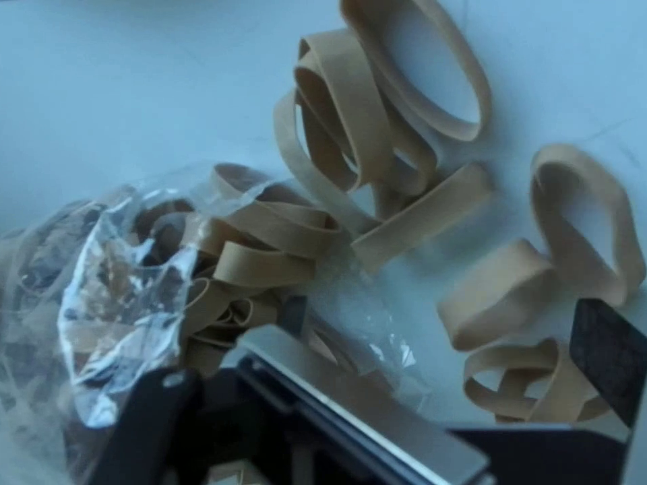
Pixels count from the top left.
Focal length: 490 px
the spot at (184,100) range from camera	19.6cm
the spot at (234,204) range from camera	17.0cm
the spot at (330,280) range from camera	21.1cm
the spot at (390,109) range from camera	14.9cm
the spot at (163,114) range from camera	20.5cm
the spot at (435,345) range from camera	20.5cm
